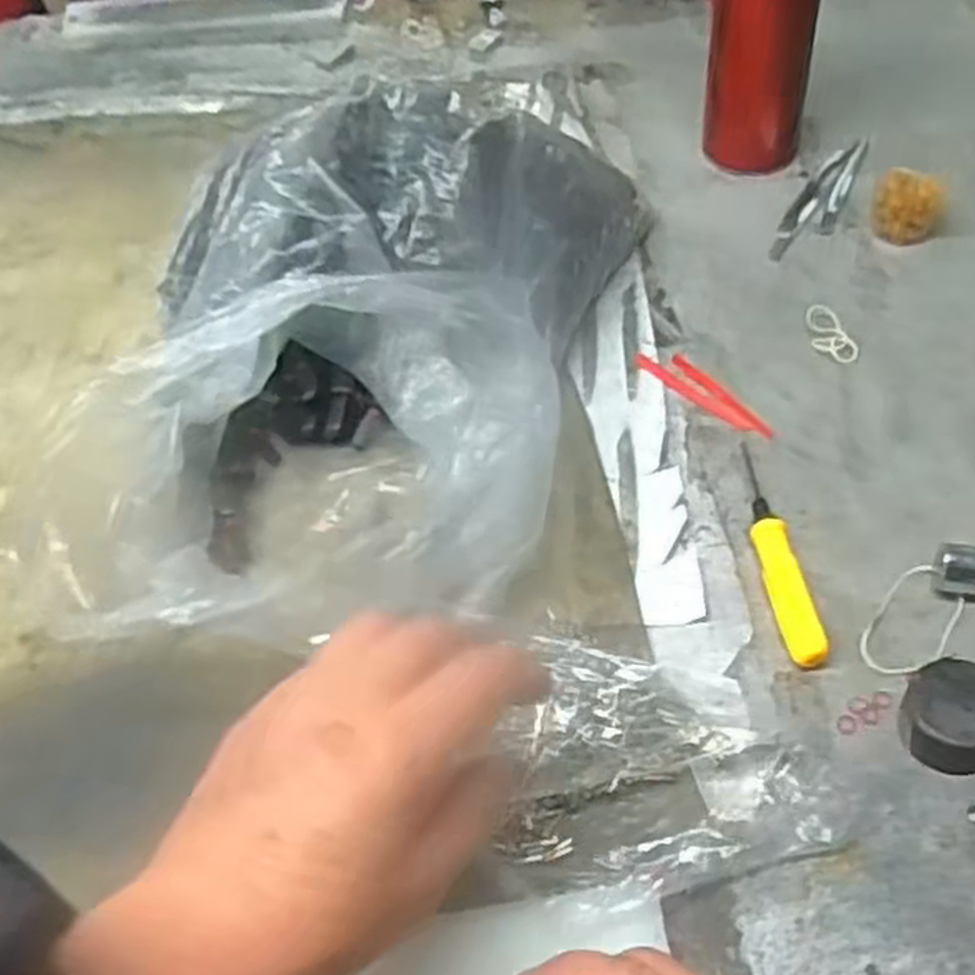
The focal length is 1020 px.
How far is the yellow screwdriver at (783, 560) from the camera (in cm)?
43.5
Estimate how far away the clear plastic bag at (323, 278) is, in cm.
46.1
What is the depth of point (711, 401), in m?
0.502
